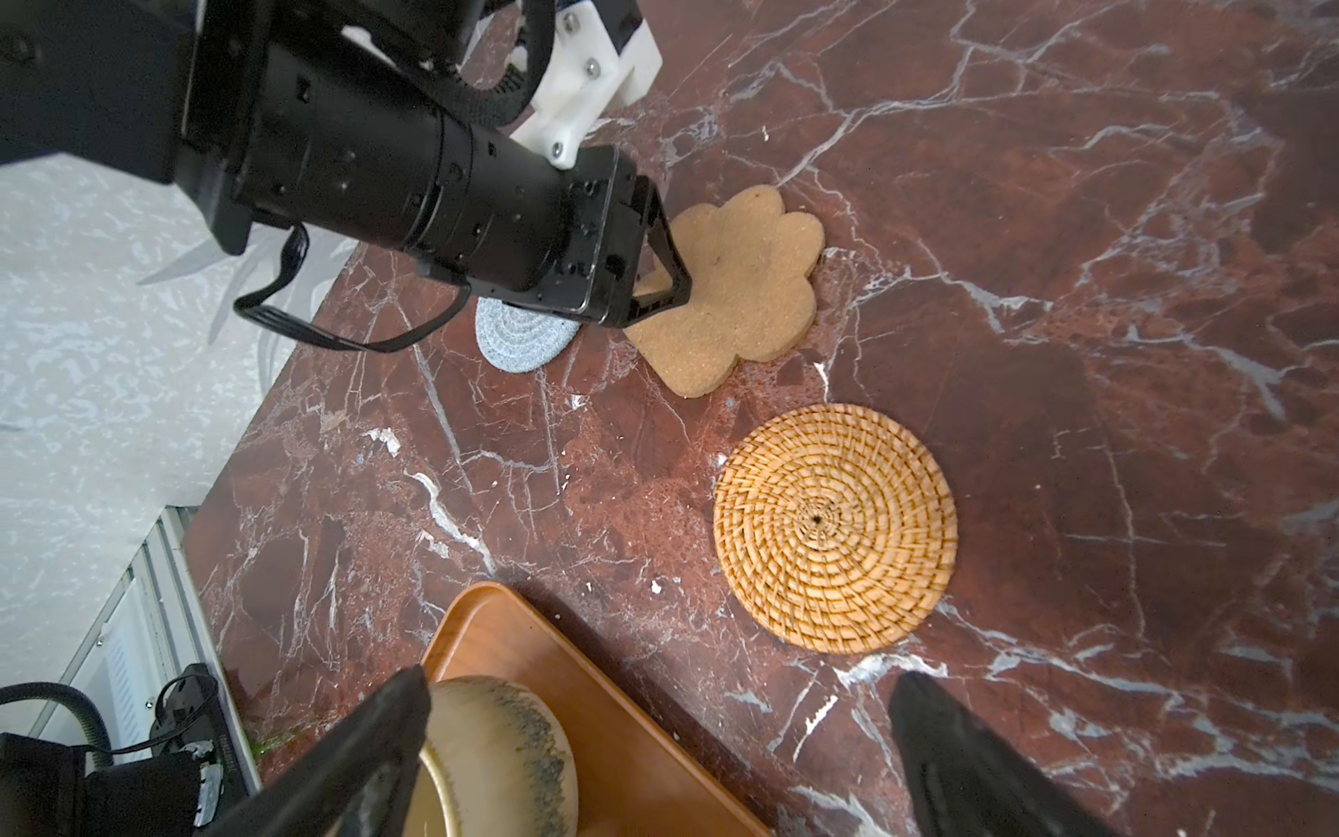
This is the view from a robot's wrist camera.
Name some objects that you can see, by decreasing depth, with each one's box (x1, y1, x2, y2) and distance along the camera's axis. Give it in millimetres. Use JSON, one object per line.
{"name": "flower-shaped cork coaster", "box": [626, 186, 824, 398], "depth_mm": 275}
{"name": "orange plastic tray", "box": [423, 582, 771, 836], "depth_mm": 228}
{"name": "flower-shaped cork coaster", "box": [713, 405, 958, 654], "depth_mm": 217}
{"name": "beige ceramic cup", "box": [404, 676, 578, 837], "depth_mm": 187}

